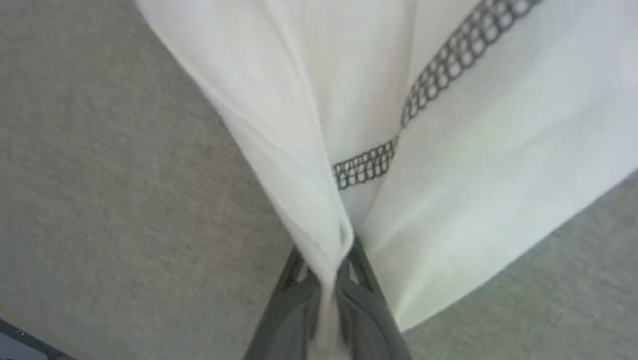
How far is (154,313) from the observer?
0.12 metres

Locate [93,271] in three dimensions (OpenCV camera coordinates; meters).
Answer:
(-0.078, 0.031, 0.117)

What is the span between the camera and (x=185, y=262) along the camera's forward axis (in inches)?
4.42

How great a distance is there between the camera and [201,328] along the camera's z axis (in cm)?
11.5

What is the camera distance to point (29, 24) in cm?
10.5

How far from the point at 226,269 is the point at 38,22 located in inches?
3.68

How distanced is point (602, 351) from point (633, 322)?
0.038 ft

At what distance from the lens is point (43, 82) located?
0.355 feet

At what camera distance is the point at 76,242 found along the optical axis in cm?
11.7

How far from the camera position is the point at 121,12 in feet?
0.33

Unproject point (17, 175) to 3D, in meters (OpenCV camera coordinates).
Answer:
(-0.102, -0.002, 0.115)

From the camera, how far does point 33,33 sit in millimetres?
105

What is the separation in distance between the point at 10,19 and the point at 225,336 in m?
0.12

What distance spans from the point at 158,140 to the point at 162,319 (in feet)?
0.20

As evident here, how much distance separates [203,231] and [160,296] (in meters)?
0.03

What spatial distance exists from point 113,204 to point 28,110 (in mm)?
40

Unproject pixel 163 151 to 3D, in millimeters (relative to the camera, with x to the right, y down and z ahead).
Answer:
(-48, -9, 108)

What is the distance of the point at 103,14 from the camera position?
102 mm
